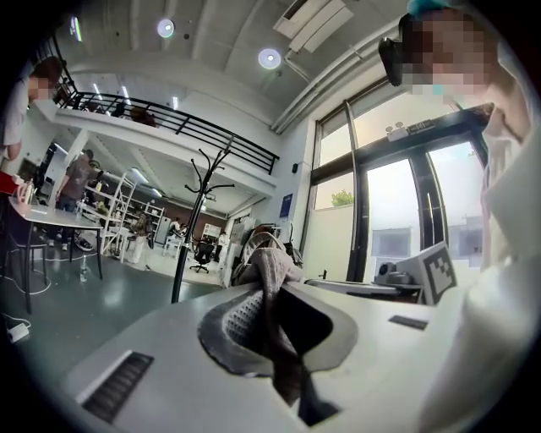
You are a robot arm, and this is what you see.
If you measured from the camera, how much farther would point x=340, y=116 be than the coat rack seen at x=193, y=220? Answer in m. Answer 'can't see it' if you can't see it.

1.57 m

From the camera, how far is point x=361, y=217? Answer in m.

1.40 m

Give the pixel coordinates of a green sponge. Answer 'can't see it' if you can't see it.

can't see it

